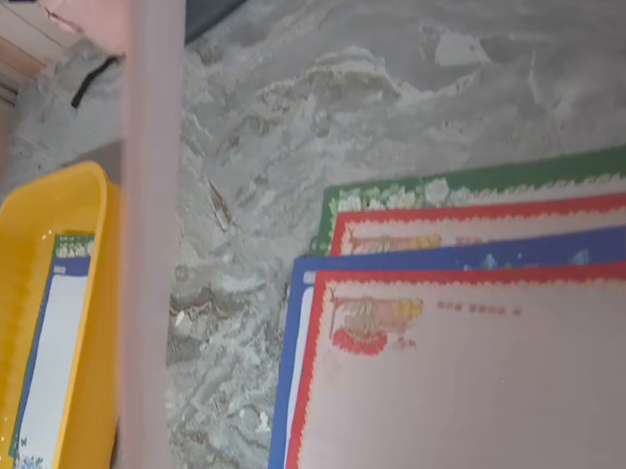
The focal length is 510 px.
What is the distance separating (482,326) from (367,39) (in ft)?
0.676

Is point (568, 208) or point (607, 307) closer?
point (607, 307)

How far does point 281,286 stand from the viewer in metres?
0.374

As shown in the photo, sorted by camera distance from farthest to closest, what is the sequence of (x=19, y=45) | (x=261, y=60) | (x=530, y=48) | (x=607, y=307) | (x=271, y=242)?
(x=19, y=45)
(x=261, y=60)
(x=271, y=242)
(x=530, y=48)
(x=607, y=307)

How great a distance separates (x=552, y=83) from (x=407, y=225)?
9.2cm

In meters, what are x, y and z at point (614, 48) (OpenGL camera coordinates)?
(0.134, 0.079, -0.316)

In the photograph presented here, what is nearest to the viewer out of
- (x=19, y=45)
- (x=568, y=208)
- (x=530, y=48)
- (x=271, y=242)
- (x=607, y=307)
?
(x=607, y=307)

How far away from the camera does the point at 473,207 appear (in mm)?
322

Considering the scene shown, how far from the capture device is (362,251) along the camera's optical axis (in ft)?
1.145

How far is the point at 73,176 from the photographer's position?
1.485ft

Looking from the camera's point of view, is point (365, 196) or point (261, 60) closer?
point (365, 196)

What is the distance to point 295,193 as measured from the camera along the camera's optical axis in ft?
1.294

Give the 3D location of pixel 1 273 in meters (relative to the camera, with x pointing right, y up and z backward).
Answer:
(-0.362, -0.038, -0.528)

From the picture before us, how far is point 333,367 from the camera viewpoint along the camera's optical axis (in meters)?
0.330

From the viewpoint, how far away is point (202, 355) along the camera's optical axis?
39.2cm

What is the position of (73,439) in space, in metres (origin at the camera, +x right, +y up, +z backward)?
(-0.184, -0.150, -0.353)

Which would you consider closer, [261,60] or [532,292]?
[532,292]

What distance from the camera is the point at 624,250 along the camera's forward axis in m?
0.278

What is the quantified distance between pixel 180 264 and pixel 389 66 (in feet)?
0.686

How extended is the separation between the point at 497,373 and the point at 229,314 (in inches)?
7.19

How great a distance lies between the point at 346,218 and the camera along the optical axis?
363 millimetres

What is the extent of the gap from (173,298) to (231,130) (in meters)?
0.145

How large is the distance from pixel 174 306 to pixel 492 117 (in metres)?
0.256
